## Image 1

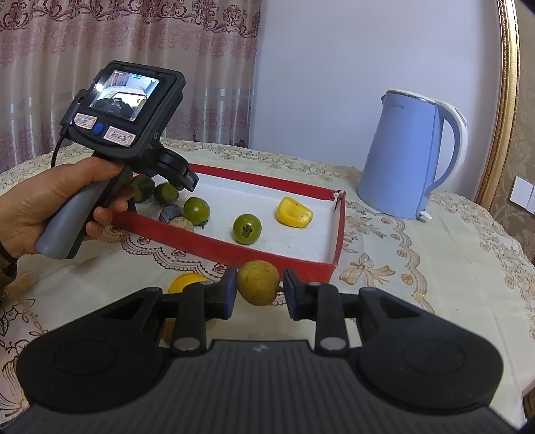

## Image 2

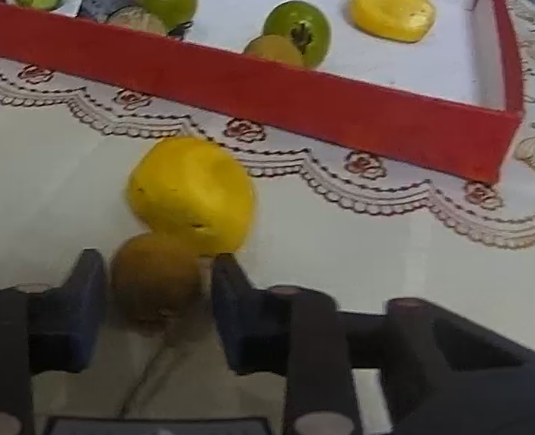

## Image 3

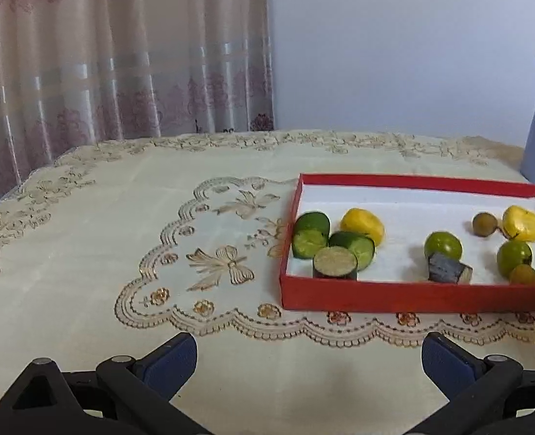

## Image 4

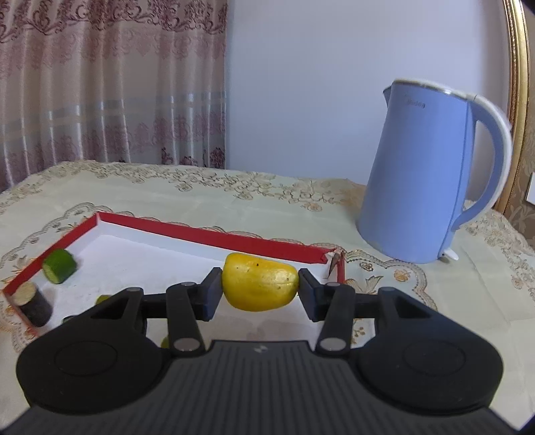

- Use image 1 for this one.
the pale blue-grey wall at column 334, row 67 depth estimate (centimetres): 101.9
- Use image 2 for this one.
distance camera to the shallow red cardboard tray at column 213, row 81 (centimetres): 22.7
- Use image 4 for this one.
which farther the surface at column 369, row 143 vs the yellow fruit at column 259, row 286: surface at column 369, row 143
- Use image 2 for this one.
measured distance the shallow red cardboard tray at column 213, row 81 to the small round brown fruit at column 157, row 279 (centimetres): 11.4
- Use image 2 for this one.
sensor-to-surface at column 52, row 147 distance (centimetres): 21.1
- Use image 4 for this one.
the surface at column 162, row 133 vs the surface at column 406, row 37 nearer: surface at column 406, row 37
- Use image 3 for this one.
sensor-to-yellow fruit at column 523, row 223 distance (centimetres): 31.4
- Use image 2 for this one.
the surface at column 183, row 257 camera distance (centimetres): 14.2
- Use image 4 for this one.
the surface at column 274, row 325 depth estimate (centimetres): 19.9
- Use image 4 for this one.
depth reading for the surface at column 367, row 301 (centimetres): 8.4
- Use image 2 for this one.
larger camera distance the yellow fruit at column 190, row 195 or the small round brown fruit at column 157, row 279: yellow fruit
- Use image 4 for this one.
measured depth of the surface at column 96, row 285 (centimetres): 21.9
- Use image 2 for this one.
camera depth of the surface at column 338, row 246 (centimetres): 19.7
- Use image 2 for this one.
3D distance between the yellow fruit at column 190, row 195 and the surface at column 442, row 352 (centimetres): 10.7
